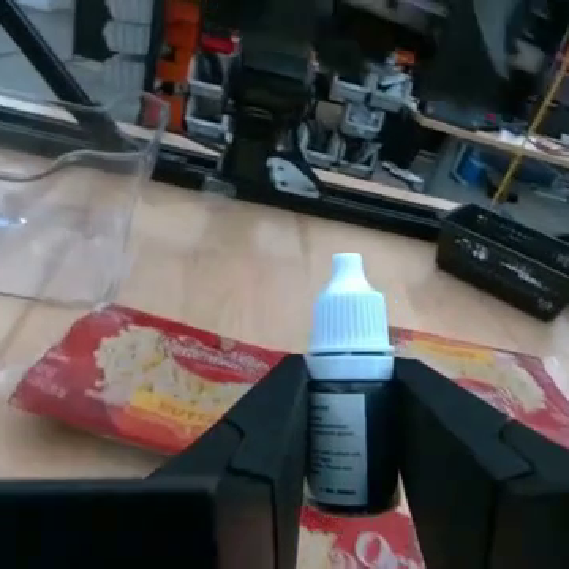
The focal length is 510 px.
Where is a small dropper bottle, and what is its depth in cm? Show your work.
Location: (351, 397)
Opposite edges: (347, 253), (353, 514)
Apparent size = √((353 − 347)² + (514 − 253)²) = 261 px
Actual size ≈ 5.1 cm
Depth = focal length × actual size / apparent size = 510 × 5.1 / 261 = 10.0 cm
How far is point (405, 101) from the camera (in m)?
2.062
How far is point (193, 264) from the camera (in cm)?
41.2
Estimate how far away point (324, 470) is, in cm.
9.1
